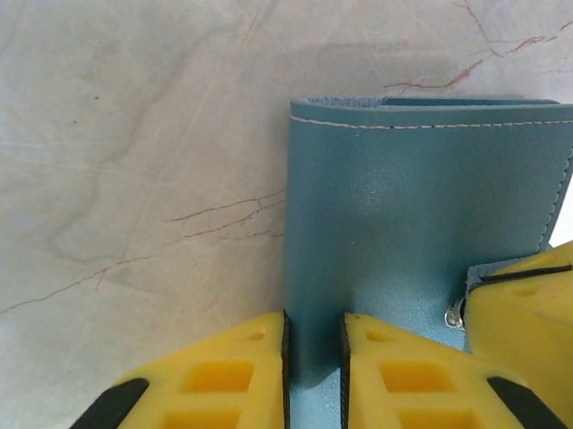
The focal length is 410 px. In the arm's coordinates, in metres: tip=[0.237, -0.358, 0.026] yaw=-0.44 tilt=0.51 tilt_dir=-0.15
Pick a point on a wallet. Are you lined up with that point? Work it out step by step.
Wallet: at (422, 212)
Going straight down, the gripper lands at: (316, 336)
Error right in the image ≈ 0.020 m
Error up in the image ≈ 0.029 m
Image right, in the arm's axes = (cos(yaw), sin(yaw)) = (cos(-0.44), sin(-0.44)) = (0.905, -0.426)
Image up, in the arm's axes = (-sin(yaw), cos(yaw)) = (0.426, 0.905)
Move = error right * image right + error up * image up = 0.020 * (0.905, -0.426) + 0.029 * (0.426, 0.905) = (0.030, 0.018) m
Goal = tip + move = (0.237, -0.358) + (0.030, 0.018) = (0.267, -0.340) m
Length of the move = sqrt(0.030^2 + 0.018^2) = 0.035 m
Lined up (within 0.02 m)? 0.035 >= 0.02, so no
